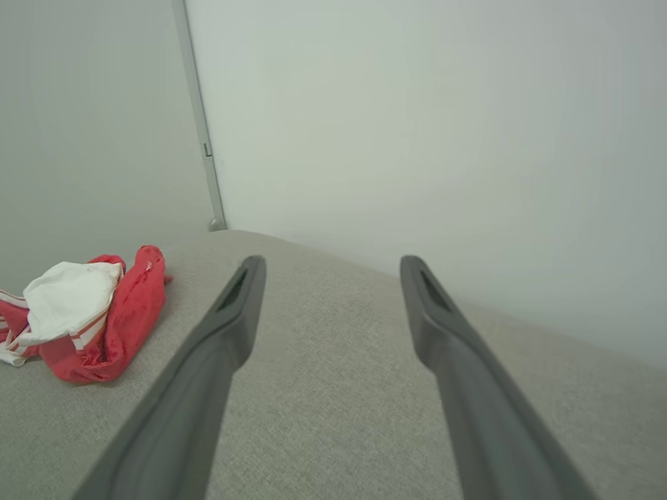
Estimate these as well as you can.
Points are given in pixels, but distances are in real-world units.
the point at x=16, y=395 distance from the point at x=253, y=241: 39 centimeters
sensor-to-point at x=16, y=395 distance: 31 centimeters
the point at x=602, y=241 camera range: 47 centimeters
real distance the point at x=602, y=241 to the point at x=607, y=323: 13 centimeters
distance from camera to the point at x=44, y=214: 68 centimeters
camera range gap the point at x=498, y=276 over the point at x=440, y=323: 49 centimeters
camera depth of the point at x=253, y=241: 63 centimeters
